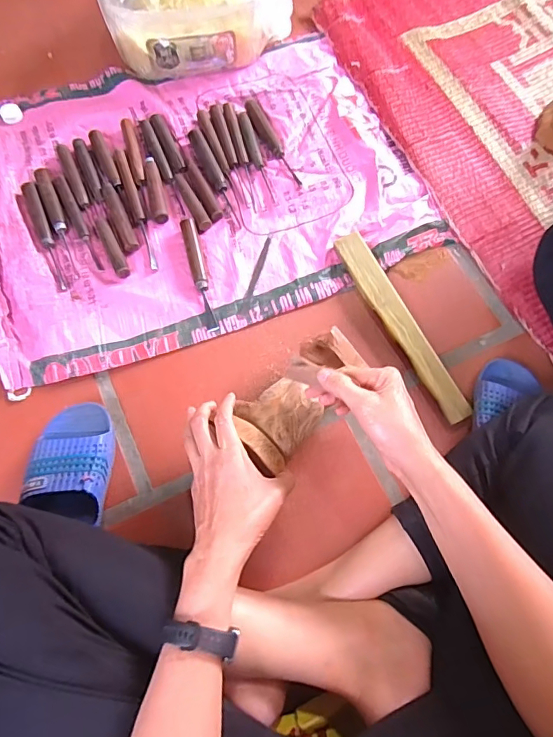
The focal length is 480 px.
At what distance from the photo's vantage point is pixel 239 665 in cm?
40.9

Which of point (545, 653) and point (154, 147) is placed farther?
point (154, 147)

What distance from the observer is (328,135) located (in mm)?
733

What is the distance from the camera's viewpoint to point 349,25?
0.81m

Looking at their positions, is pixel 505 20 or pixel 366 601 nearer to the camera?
pixel 366 601

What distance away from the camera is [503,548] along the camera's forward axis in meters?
0.38

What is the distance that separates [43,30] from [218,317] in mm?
638

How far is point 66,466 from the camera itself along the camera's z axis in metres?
0.51

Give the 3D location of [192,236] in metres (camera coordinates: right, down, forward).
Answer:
(-0.115, -0.181, 0.652)

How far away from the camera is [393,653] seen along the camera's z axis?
1.357 ft

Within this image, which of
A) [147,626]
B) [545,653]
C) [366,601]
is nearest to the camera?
[545,653]

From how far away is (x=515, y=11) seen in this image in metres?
0.85

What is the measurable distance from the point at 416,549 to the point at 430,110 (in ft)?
2.18

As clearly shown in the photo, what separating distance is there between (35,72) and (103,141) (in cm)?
20.5

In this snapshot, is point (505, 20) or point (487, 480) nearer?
point (487, 480)

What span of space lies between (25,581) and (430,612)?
35.1 cm

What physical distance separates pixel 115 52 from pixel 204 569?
81.8 centimetres

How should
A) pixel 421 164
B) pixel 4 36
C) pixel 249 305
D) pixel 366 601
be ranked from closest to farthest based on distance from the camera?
pixel 366 601 → pixel 249 305 → pixel 421 164 → pixel 4 36

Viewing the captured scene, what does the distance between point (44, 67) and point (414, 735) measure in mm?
1017

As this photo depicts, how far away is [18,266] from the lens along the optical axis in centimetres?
64.2

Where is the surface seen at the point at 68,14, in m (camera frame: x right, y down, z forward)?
(-0.360, -0.614, 0.825)

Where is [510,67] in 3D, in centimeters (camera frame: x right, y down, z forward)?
(39.5, -51.0, 80.5)

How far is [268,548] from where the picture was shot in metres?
0.53
